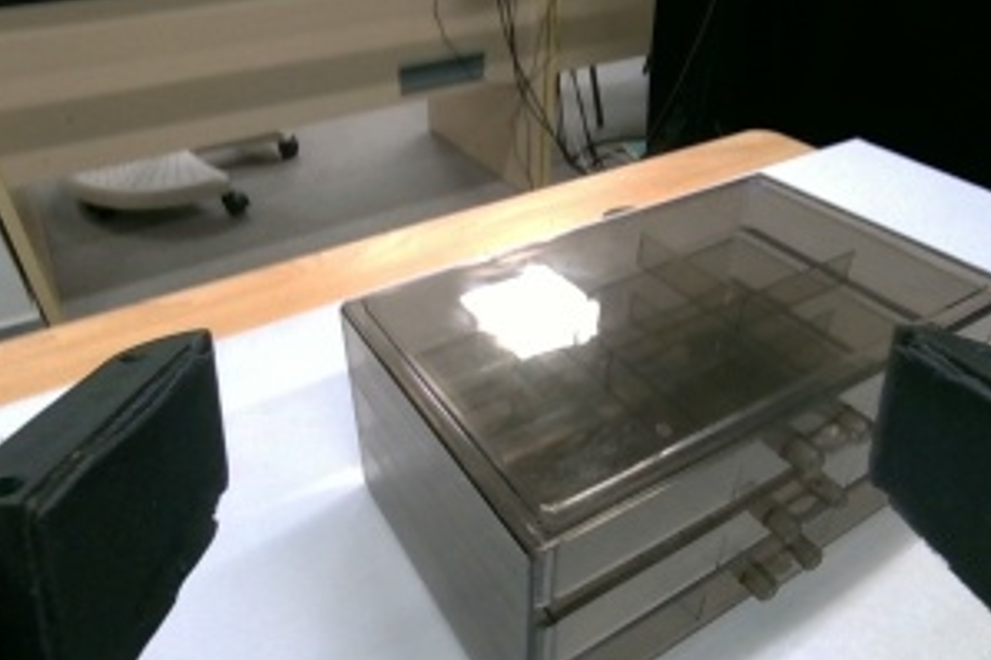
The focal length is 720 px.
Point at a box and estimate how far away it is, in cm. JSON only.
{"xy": [614, 383], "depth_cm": 23.9}
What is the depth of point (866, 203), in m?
0.552
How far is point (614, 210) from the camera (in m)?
0.576
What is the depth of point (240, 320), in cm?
46.7
